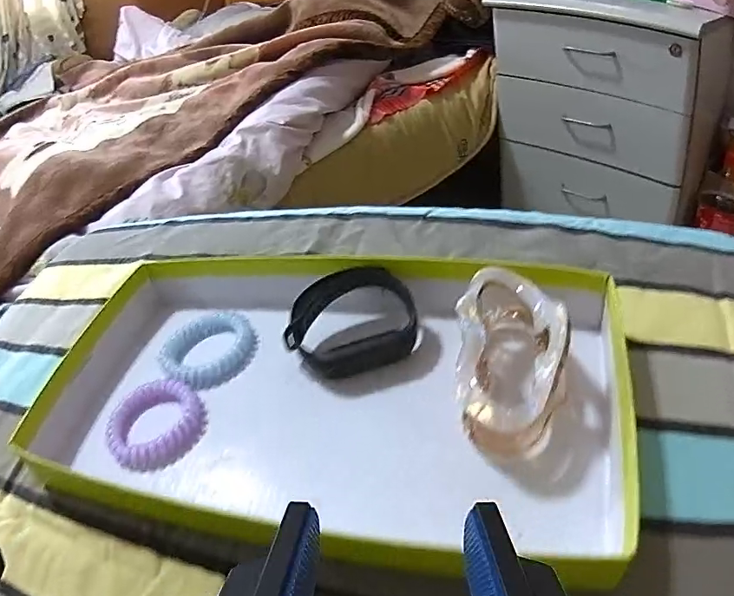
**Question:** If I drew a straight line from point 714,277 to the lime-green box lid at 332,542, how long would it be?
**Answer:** Approximately 276 mm.

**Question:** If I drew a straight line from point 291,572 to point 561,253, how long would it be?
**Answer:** Approximately 280 mm.

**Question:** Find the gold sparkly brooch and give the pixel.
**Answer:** Not in the image.

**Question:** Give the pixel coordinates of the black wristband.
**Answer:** 353,321

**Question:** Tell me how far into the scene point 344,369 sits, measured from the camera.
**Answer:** Approximately 252 mm.

